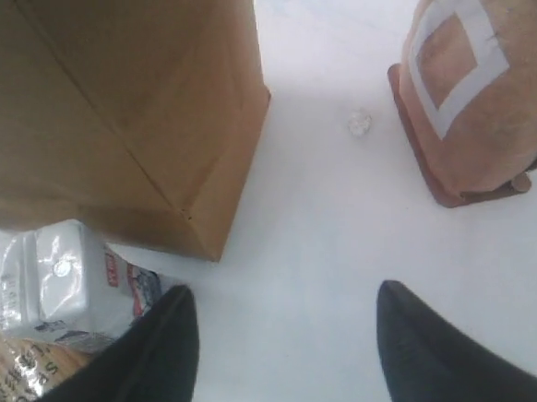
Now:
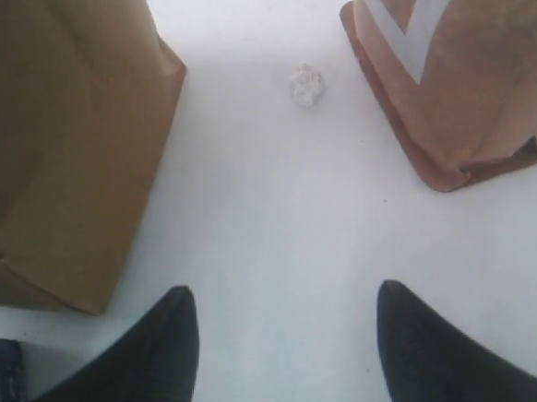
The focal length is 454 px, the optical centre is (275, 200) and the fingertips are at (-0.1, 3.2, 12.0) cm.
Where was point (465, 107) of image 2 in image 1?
[467, 160]
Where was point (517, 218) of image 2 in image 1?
[492, 230]
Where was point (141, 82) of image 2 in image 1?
[253, 111]
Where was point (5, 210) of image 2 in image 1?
[197, 192]
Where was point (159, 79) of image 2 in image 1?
[259, 107]
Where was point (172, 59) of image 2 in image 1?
[265, 91]
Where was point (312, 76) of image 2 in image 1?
[365, 117]
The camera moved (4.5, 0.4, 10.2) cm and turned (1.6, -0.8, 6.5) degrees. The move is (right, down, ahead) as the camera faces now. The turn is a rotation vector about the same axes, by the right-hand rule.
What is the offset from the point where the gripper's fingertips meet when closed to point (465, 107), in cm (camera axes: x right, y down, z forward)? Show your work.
Same point in image 1: (467, 160)
Lens distortion: small
Corrected for the turn = (467, 160) rotated by (-1.6, 0.8, -6.5) degrees = (469, 151)
Parallax in y = 151 − 107 = 44 px
Pixels from centre = 151 − 200 = -49 px
Depth = (focal length × move down − pixels from centre × move ahead) / parallax = (454 × 0.4 − (-49) × 10.2) / 44 = (181.6 − (-499.8)) / 44 = 681.4 / 44 = 15.5 cm
Right of the camera = (x − centre x) × depth / focal length = (465 − 275) × 15.5 / 454 = 6.5 cm
Down from the camera = (y − centre y) × depth / focal length = (107 − 200) × 15.5 / 454 = -3.2 cm
From the fingertips = (right, down, depth) − fingertips = (6.5, -3.2, 15.5) − (-0.1, 3.2, 12.0) = (6.6, -6.4, 3.5) cm
Between the fingers? no
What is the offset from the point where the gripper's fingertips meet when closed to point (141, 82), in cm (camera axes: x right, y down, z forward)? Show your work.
Same point in image 1: (253, 111)
Lens distortion: small
Corrected for the turn = (253, 111) rotated by (-1.6, 0.8, -6.5) degrees = (250, 127)
Parallax in x = 250 − 141 = 109 px
Pixels from centre = 250 − 275 = -25 px
Depth = (focal length × move right − pixels from centre × move ahead) / parallax = (454 × 4.5 − (-25) × 10.2) / 109 = (2043 − (-255)) / 109 = 2298 / 109 = 21.1 cm
Right of the camera = (x − centre x) × depth / focal length = (141 − 275) × 21.1 / 454 = -6.2 cm
Down from the camera = (y − centre y) × depth / focal length = (82 − 200) × 21.1 / 454 = -5.5 cm
From the fingertips = (right, down, depth) − fingertips = (-6.2, -5.5, 21.1) − (-0.1, 3.2, 12.0) = (-6.1, -8.7, 9.1) cm
Between the fingers? no
